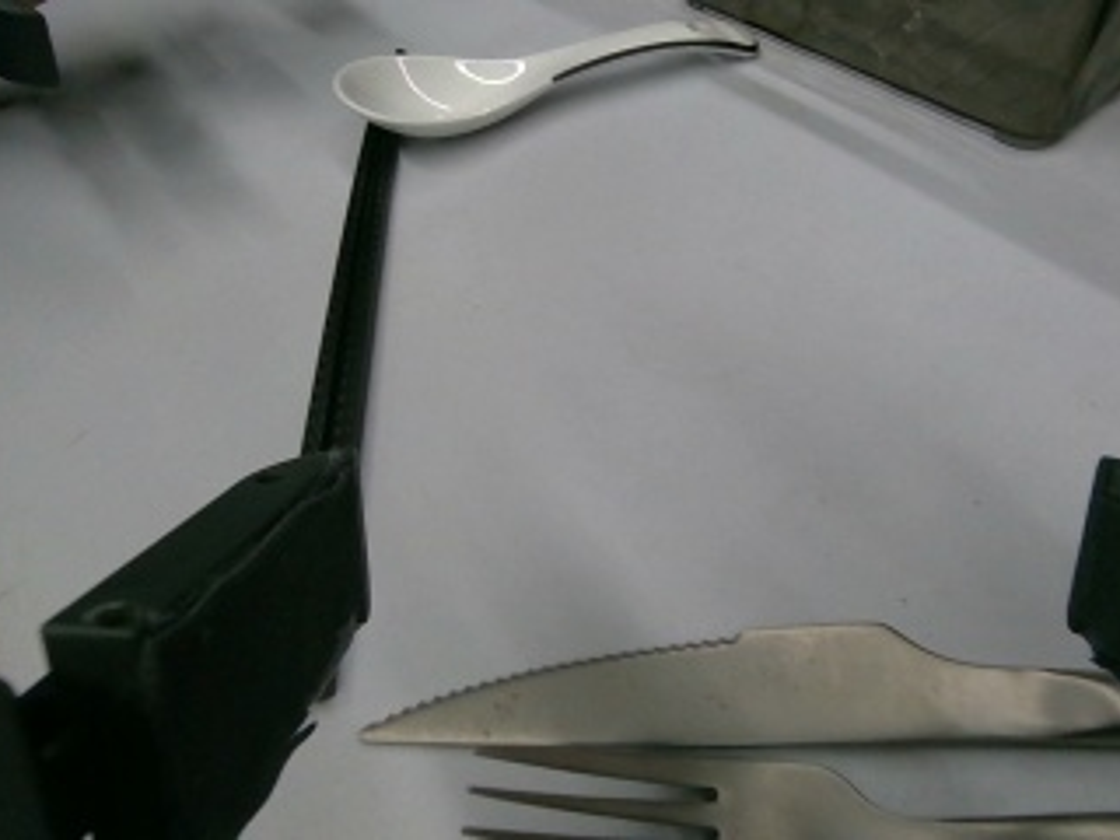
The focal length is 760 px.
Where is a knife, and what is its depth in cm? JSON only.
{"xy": [824, 684], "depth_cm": 13.0}
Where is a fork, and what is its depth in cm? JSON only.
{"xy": [750, 799], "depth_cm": 12.1}
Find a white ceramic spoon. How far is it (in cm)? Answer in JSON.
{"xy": [425, 96], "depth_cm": 24.5}
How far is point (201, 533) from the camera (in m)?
0.068
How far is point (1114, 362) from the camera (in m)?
0.160
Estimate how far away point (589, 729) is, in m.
0.132
